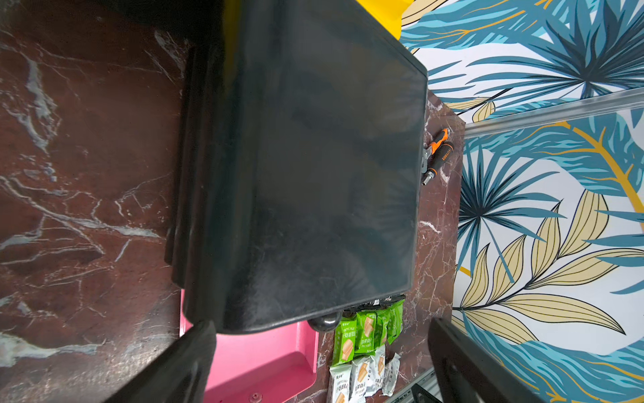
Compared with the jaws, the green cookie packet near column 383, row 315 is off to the right.
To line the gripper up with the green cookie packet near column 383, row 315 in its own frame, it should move 12.8 centimeters right and 31.5 centimeters down.
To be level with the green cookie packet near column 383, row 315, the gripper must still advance 24.9 centimeters.
